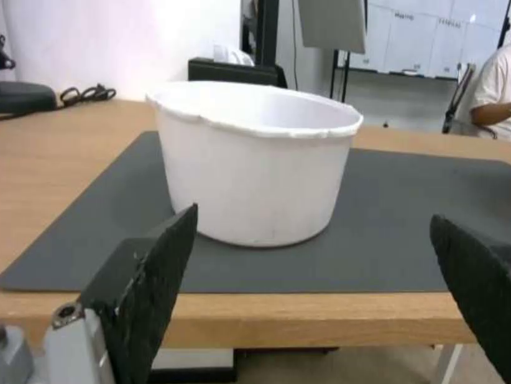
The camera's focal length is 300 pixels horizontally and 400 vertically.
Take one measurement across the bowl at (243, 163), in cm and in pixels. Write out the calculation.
True size ~ 18.3 cm
Edge pixels: (161, 147), (340, 183)
Size in the image = sqrt((340 - 161)**2 + (183 - 147)**2) = 183 px
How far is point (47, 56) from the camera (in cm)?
73.9
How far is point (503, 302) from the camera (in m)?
0.086
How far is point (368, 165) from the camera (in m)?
0.572
